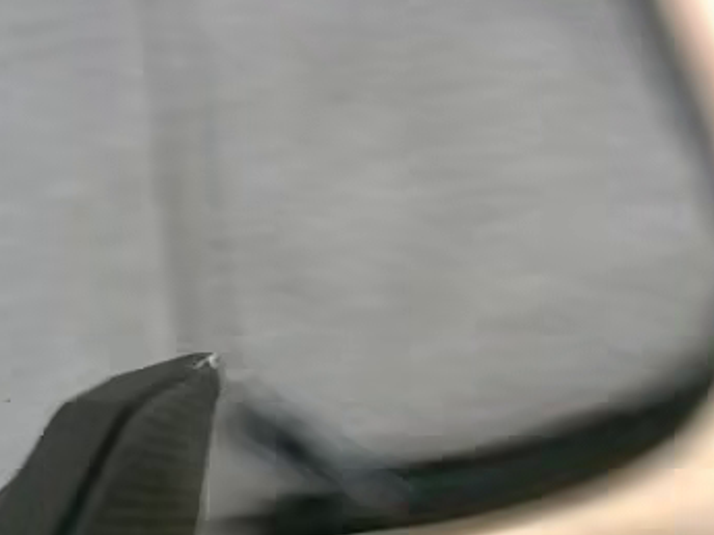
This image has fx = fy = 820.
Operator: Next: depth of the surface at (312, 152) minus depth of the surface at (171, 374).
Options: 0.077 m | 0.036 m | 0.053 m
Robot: 0.077 m
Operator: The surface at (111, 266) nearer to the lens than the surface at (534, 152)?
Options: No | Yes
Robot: No
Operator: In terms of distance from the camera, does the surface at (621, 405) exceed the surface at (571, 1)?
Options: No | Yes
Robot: No
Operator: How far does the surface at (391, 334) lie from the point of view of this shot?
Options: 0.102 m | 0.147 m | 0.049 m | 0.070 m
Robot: 0.147 m
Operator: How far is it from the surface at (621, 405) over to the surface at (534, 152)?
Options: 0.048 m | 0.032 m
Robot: 0.048 m
